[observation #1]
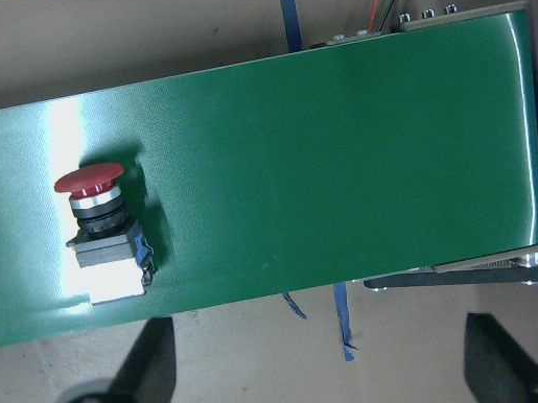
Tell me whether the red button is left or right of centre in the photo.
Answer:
left
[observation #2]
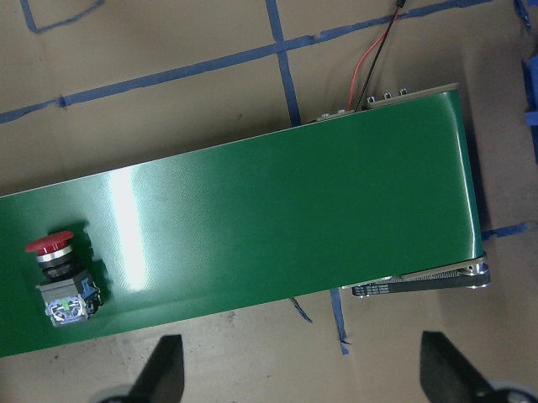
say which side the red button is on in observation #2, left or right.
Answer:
left
